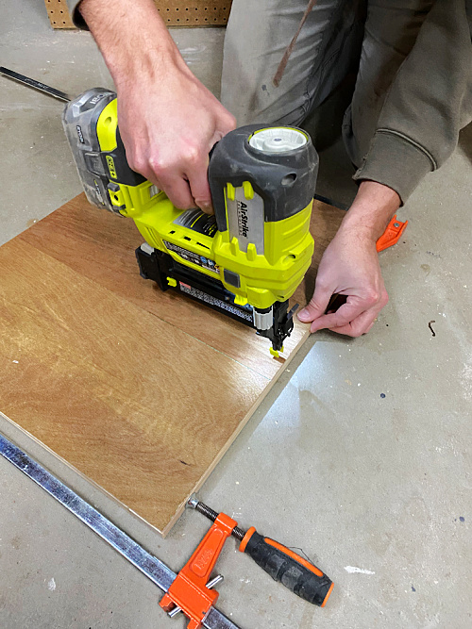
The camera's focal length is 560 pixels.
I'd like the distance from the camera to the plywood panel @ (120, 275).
Around 714 mm.
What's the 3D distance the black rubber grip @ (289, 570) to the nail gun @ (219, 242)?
Around 315 mm.
